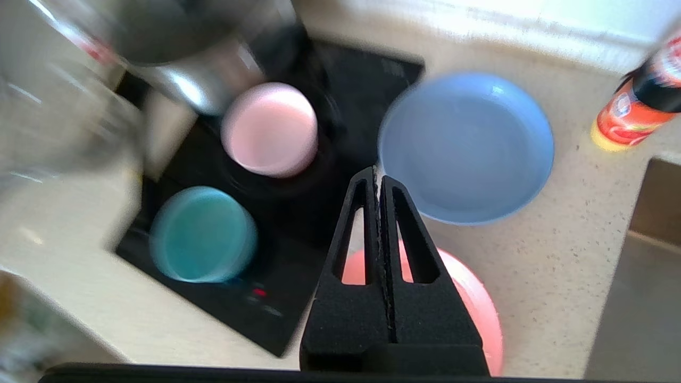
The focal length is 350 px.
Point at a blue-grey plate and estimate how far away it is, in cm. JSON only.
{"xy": [466, 137], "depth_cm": 45.3}
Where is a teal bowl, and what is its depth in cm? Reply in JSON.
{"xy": [204, 232], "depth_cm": 46.4}
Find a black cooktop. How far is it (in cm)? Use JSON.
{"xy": [351, 80], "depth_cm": 51.3}
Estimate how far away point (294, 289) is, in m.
0.435
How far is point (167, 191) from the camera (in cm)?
52.1
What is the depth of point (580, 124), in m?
0.427
